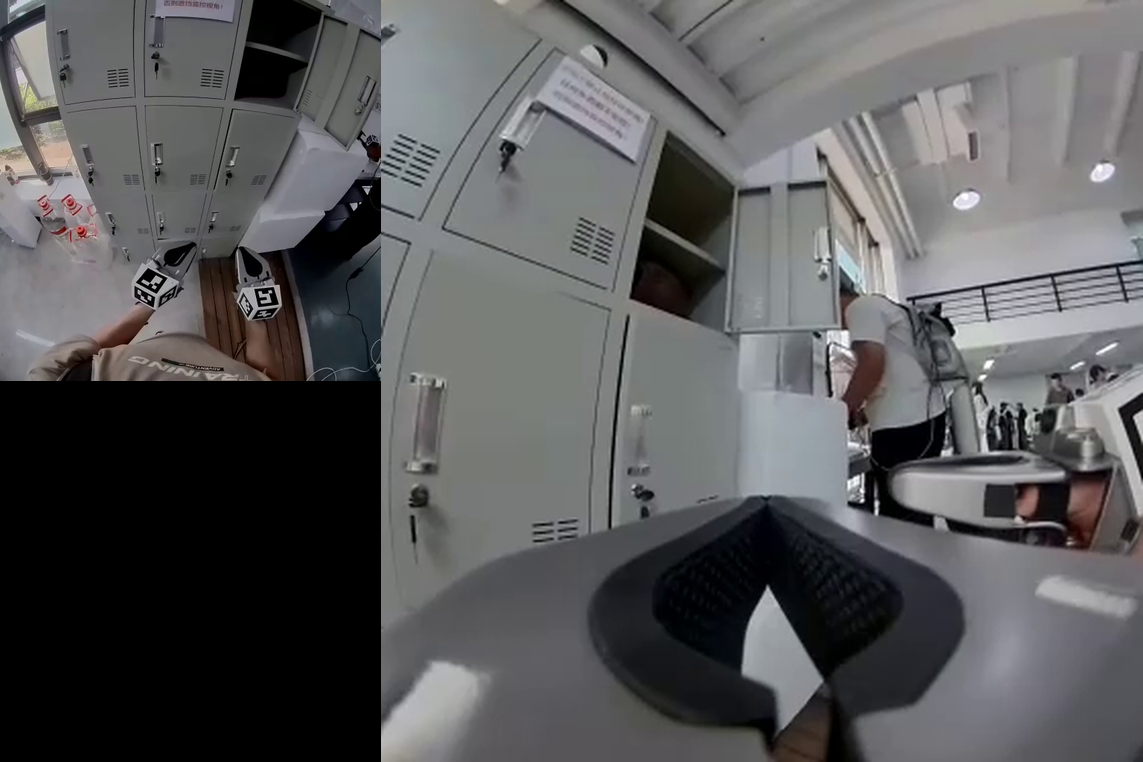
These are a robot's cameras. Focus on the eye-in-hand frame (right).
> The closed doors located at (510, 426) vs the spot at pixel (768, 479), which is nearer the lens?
The closed doors located at (510, 426)
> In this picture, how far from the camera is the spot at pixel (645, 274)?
~55.6 centimetres
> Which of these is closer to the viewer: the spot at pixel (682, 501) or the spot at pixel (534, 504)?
The spot at pixel (534, 504)
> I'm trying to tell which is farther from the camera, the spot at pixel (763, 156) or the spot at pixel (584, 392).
The spot at pixel (763, 156)
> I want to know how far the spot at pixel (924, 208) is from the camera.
~540.6 centimetres
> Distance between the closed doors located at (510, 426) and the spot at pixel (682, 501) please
~32.0 centimetres
